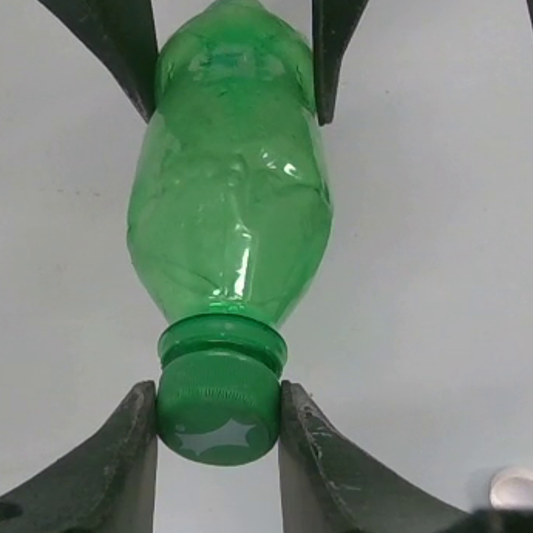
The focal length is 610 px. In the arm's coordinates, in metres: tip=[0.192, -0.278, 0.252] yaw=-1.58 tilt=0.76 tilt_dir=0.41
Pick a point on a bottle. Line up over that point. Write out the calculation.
Bottle: at (229, 212)
Where the gripper would land: (221, 389)
Gap right in the image ≈ -0.003 m
Gap up in the image ≈ 0.043 m
Image right, in the arm's axes = (cos(yaw), sin(yaw)) = (cos(-1.58), sin(-1.58)) = (-0.009, -1.000)
Image up, in the arm's axes = (-sin(yaw), cos(yaw)) = (1.000, -0.009)
Move = gap right · image right + gap up · image up = -0.003 · (-0.009, -1.000) + 0.043 · (1.000, -0.009) = (0.043, 0.003) m
Goal = tip + move = (0.192, -0.278) + (0.043, 0.003) = (0.235, -0.275) m
Distance to move = √(0.043² + 0.003²) = 0.043 m
Lined up to begin with (within 0.02 m)? 0.043 ≥ 0.02, so no
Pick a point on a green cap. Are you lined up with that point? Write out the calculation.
Green cap: at (218, 391)
Where the gripper would land: (221, 389)
Gap right in the image ≈ 0.005 m
Gap up in the image ≈ 0.005 m
Image right, in the arm's axes = (cos(yaw), sin(yaw)) = (cos(-1.58), sin(-1.58)) = (-0.009, -1.000)
Image up, in the arm's axes = (-sin(yaw), cos(yaw)) = (1.000, -0.009)
Move = gap right · image right + gap up · image up = 0.005 · (-0.009, -1.000) + 0.005 · (1.000, -0.009) = (0.005, -0.005) m
Goal = tip + move = (0.192, -0.278) + (0.005, -0.005) = (0.197, -0.283) m
Distance to move = √(0.005² + (-0.005)²) = 0.007 m
Lined up (within 0.02 m)? 0.007 < 0.02, so yes
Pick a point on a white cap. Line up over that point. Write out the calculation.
White cap: at (518, 487)
Where the gripper would land: (221, 389)
Gap right in the image ≈ 0.095 m
Gap up in the image ≈ -0.126 m
Image right, in the arm's axes = (cos(yaw), sin(yaw)) = (cos(-1.58), sin(-1.58)) = (-0.009, -1.000)
Image up, in the arm's axes = (-sin(yaw), cos(yaw)) = (1.000, -0.009)
Move = gap right · image right + gap up · image up = 0.095 · (-0.009, -1.000) + (-0.126) · (1.000, -0.009) = (-0.127, -0.094) m
Goal = tip + move = (0.192, -0.278) + (-0.127, -0.094) = (0.065, -0.372) m
Distance to move = √((-0.127)² + (-0.094)²) = 0.158 m
Lined up to begin with (within 0.02 m)? 0.158 ≥ 0.02, so no
